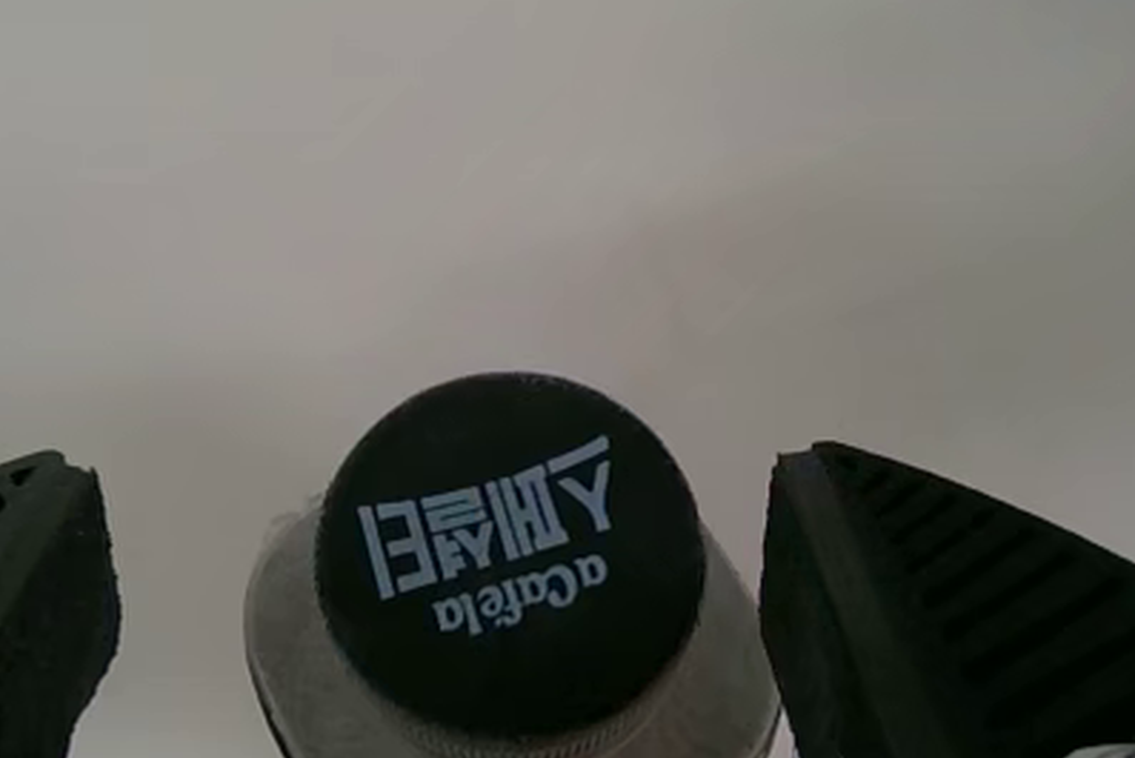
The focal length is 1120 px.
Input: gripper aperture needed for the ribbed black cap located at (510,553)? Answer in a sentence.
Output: In reality, the ribbed black cap located at (510,553) is 3.7 centimeters wide.
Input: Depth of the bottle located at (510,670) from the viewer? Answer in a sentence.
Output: The z-distance from the camera to the bottle located at (510,670) is 10.4 centimeters.
